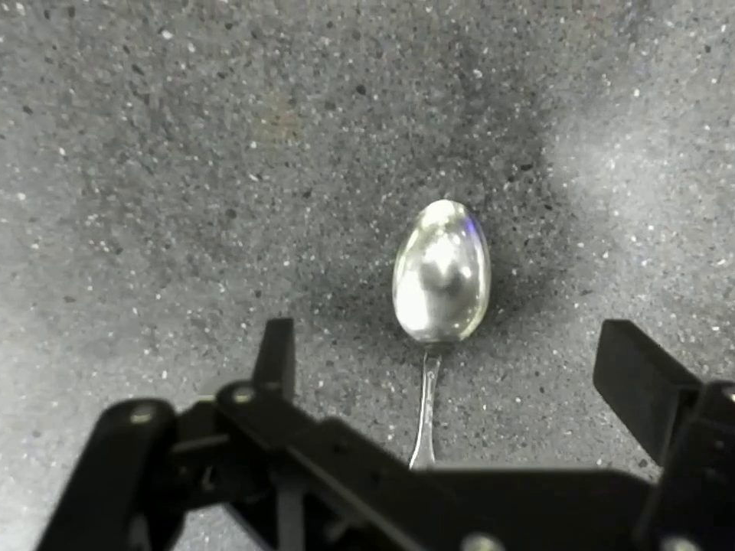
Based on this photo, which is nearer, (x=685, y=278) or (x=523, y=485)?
(x=523, y=485)

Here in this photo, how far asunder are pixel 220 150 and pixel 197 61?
32 millimetres

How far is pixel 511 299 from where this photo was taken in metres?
0.232

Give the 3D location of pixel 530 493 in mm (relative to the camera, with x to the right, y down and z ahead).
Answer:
(26, 35, 93)

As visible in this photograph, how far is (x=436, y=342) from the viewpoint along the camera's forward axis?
234 millimetres

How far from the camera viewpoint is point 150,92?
20.0 centimetres

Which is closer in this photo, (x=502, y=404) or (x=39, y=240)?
(x=39, y=240)

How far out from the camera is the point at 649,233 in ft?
0.735

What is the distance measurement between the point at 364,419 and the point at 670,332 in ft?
0.436

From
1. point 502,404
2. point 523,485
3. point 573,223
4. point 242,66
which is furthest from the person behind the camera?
point 502,404

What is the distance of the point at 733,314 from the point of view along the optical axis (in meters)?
0.237

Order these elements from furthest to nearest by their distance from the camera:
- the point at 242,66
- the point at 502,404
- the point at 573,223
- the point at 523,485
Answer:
the point at 502,404, the point at 573,223, the point at 242,66, the point at 523,485

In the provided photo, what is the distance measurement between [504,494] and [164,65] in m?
0.180

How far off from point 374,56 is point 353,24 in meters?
0.013

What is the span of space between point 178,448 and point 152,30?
0.152 meters

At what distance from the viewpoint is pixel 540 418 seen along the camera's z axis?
25.3cm

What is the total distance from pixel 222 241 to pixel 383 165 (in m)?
0.070

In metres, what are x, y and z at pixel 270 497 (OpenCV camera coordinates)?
(-0.019, 0.042, 0.106)

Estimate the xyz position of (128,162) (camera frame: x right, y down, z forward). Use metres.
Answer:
(-0.091, -0.043, 0.208)

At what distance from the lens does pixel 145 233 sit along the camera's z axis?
218 millimetres

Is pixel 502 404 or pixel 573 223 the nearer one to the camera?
pixel 573 223

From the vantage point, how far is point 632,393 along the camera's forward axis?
0.477 ft

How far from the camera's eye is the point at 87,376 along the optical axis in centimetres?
23.9
